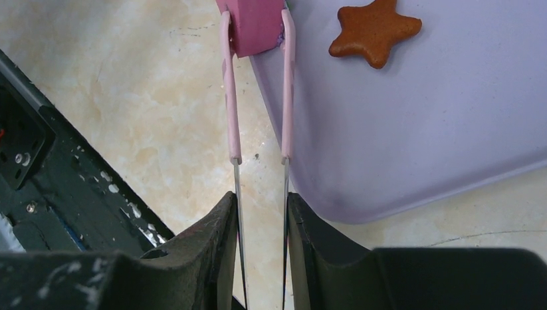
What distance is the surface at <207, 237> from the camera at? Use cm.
8.6 centimeters

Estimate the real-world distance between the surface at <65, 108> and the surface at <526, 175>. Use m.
0.372 meters

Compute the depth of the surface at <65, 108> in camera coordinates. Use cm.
28.9 centimeters

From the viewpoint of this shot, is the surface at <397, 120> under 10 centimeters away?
no

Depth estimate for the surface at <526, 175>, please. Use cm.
14.1 centimeters

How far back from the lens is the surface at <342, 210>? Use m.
0.171 meters

